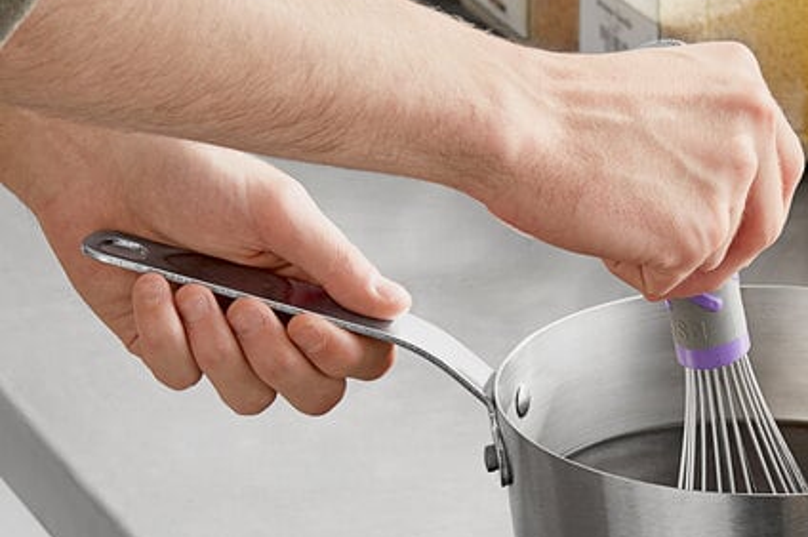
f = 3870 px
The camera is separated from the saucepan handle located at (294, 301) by 1.33 m.
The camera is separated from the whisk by 1.33 m.
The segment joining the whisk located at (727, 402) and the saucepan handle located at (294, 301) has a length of 0.15 m.
